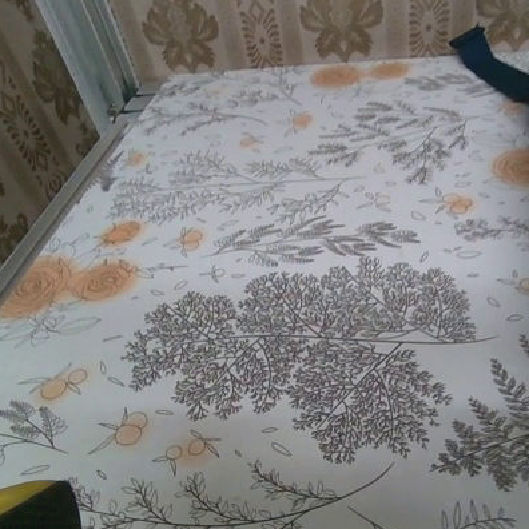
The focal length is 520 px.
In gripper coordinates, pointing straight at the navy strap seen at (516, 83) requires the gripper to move up.
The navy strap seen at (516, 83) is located 14 inches from the end effector's fingertips.
